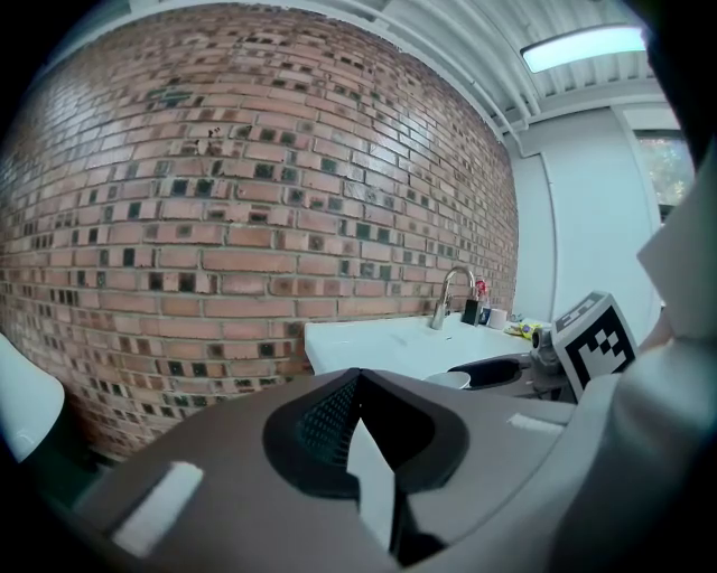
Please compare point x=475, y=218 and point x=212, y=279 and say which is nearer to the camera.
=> Point x=212, y=279.
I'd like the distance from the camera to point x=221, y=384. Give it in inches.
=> Approximately 14.4 inches.
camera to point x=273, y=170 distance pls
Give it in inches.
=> Approximately 14.8 inches.
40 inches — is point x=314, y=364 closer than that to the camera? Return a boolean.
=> True
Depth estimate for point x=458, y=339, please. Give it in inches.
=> Approximately 22.9 inches.
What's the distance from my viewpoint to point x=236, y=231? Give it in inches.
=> Approximately 14.1 inches.
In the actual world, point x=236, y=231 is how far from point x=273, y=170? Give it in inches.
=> Approximately 7.5 inches.
